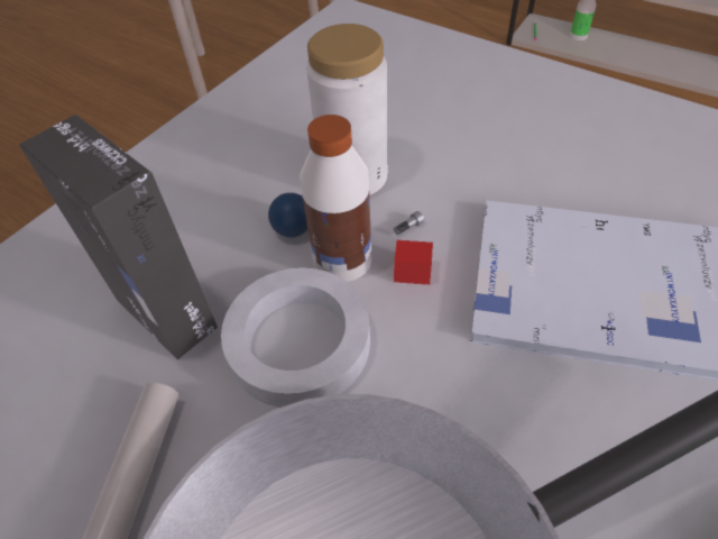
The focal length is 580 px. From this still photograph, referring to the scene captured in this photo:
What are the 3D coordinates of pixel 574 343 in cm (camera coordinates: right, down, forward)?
(16.0, 5.4, 42.9)

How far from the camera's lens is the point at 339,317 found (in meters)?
0.465

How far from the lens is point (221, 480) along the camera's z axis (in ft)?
1.181

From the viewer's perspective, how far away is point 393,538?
358mm

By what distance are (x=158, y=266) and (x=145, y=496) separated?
0.153 meters

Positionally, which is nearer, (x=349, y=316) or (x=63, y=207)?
(x=63, y=207)

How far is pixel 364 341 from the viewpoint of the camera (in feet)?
1.390

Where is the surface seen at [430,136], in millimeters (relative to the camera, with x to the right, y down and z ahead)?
(74, -138, 604)

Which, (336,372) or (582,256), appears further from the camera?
(582,256)

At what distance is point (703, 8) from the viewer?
1.476 m

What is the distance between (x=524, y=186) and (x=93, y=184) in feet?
1.249

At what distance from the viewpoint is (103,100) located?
67.79 inches

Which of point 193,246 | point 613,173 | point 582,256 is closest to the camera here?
point 582,256

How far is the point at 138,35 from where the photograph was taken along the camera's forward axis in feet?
6.393

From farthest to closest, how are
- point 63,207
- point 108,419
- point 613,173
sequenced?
1. point 613,173
2. point 108,419
3. point 63,207

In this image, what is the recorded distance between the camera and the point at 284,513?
370 mm

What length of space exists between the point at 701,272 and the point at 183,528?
1.394ft

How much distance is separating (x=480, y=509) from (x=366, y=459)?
80mm

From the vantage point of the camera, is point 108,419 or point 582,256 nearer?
point 108,419

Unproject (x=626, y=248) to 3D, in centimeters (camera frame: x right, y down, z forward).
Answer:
(22.3, -1.7, 48.2)

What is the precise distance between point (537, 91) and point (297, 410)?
46.2 centimetres

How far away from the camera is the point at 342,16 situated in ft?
2.510

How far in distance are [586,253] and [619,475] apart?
20.5 cm
